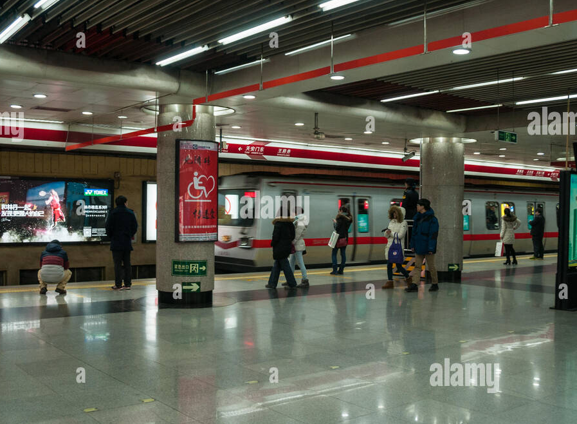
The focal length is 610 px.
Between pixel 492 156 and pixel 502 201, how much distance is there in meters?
1.67

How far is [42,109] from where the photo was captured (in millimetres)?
11915

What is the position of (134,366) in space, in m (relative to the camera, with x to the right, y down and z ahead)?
(-1.47, 1.47, 5.67)

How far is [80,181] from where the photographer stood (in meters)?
15.2

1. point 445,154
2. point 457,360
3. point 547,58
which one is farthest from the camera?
point 445,154

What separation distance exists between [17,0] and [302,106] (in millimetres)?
5310

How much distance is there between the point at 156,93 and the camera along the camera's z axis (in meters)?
9.50

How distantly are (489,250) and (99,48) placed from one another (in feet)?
53.6

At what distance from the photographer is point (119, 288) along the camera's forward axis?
11346 mm

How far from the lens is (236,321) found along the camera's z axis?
320 inches

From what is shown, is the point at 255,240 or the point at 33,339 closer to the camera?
the point at 33,339

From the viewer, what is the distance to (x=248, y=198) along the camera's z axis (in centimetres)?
1471

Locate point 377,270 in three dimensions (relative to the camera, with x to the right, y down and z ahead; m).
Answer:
(2.27, 1.50, 15.43)

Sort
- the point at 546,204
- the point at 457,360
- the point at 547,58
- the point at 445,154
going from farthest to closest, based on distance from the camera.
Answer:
the point at 546,204
the point at 445,154
the point at 547,58
the point at 457,360

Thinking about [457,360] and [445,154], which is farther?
[445,154]

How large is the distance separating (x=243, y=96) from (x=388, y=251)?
191 inches

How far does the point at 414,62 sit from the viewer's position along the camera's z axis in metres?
7.22

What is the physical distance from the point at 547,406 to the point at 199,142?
6415 millimetres

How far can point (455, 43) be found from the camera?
6.03 m

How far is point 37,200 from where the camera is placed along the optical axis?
14555 millimetres

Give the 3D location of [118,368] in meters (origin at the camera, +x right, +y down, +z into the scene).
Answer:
(-1.60, 1.47, 5.61)

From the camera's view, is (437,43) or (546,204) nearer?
(437,43)

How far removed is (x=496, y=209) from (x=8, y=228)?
15.3 m
